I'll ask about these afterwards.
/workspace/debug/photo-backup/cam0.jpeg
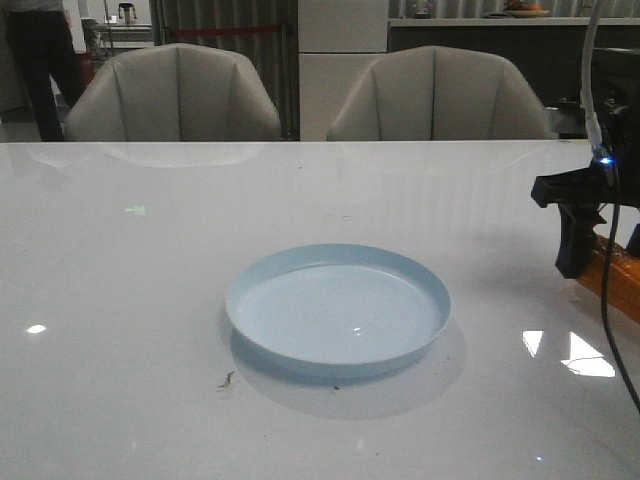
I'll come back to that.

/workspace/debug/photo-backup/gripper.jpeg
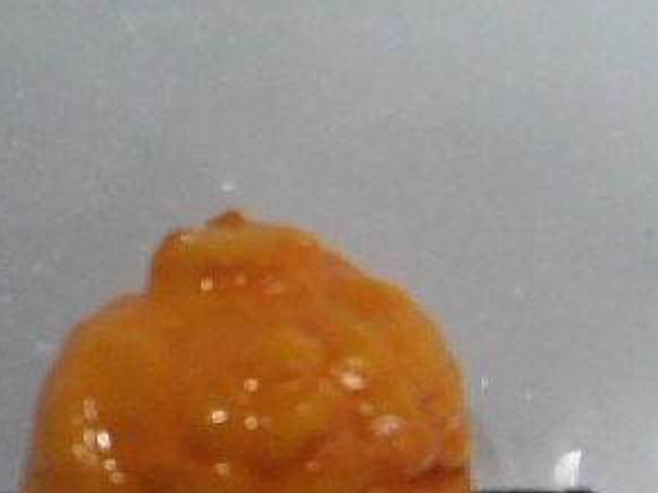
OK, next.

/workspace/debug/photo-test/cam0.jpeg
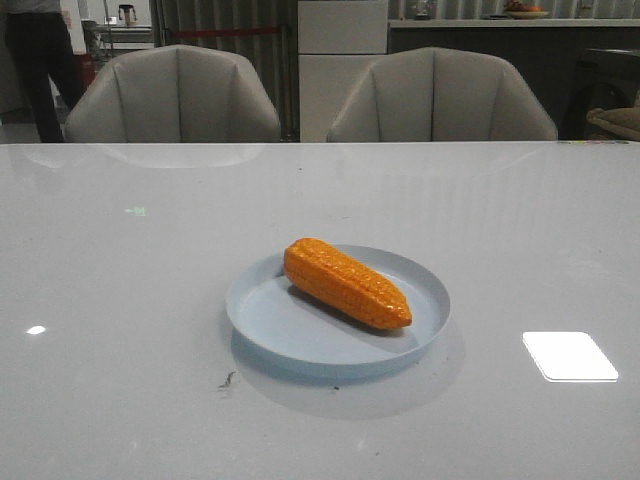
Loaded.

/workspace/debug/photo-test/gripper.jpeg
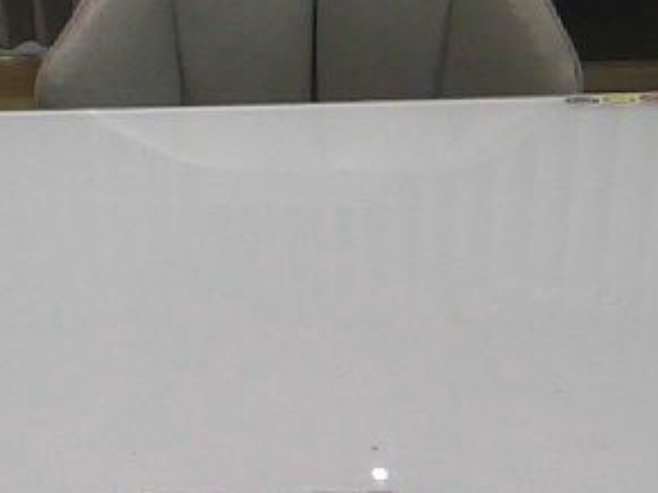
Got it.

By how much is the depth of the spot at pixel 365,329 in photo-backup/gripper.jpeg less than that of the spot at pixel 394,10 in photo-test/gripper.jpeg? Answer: 36.1 inches.
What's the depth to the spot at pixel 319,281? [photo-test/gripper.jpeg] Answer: 23.5 inches.
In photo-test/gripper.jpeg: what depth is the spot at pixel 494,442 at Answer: 18.2 inches.
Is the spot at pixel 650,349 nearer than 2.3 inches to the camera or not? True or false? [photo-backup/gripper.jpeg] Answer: False.
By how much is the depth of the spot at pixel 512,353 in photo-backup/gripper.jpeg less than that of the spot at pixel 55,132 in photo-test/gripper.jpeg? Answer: 26.9 inches.
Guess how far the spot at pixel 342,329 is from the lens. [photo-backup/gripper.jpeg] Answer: 3.9 inches.
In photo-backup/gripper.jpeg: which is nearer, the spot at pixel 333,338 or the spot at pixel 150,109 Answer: The spot at pixel 333,338.
